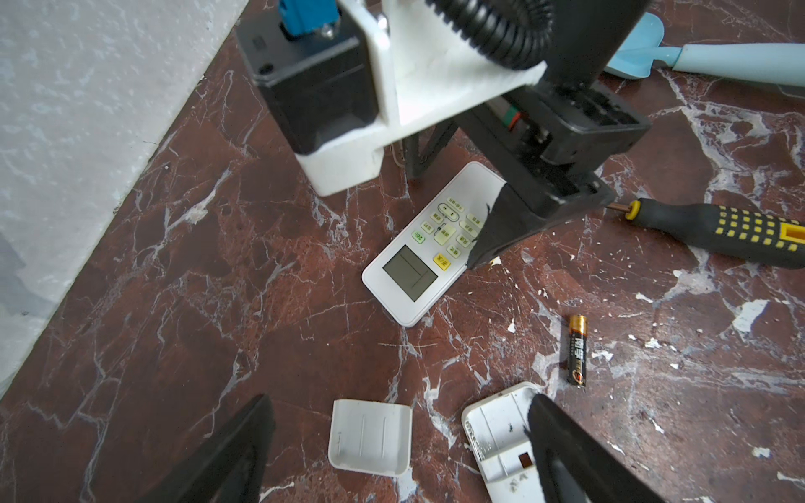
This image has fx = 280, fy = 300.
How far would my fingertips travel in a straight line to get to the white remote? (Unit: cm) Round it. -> 13 centimeters
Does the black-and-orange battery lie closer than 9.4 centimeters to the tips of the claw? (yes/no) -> No
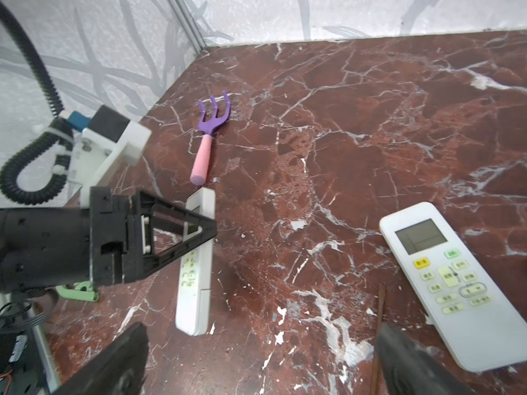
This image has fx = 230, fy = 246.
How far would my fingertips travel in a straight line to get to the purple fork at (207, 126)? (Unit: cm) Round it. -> 43 centimeters
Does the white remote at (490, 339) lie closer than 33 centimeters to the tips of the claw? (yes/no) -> Yes
